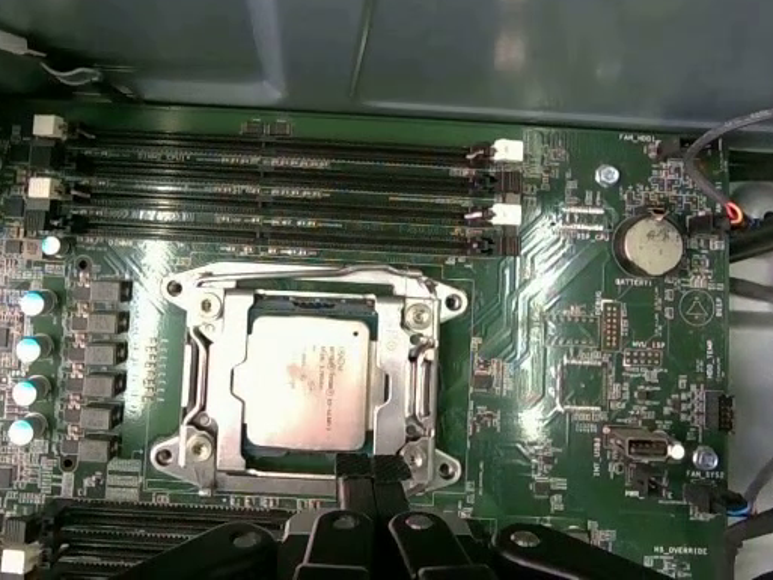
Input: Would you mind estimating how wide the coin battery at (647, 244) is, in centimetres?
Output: 2.3 cm
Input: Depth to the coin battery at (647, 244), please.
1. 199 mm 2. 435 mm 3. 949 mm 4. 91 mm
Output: 1.
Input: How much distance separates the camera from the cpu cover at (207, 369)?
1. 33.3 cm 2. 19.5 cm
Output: 2.
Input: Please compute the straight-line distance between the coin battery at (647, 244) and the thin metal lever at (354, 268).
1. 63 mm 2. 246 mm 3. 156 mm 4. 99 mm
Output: 4.
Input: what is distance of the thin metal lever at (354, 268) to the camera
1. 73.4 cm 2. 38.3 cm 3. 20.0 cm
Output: 3.
